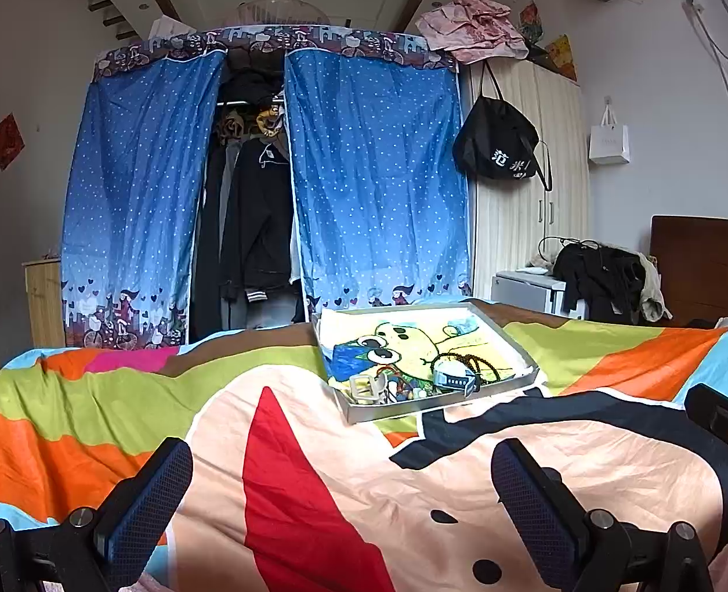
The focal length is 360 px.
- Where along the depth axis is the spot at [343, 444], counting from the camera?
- Estimated at 16.8in.
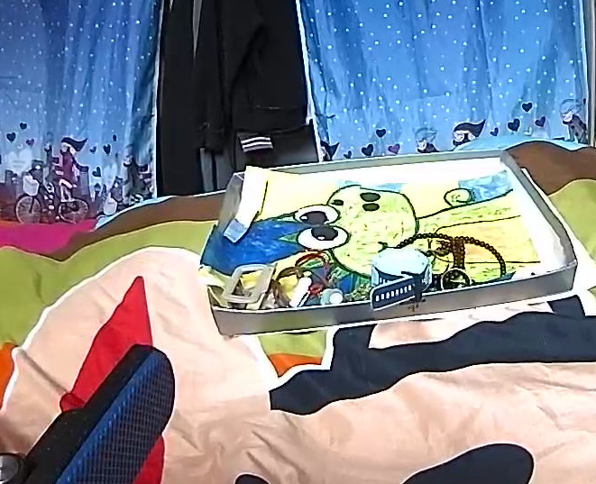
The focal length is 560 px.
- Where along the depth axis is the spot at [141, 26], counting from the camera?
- Estimated at 48.9in.
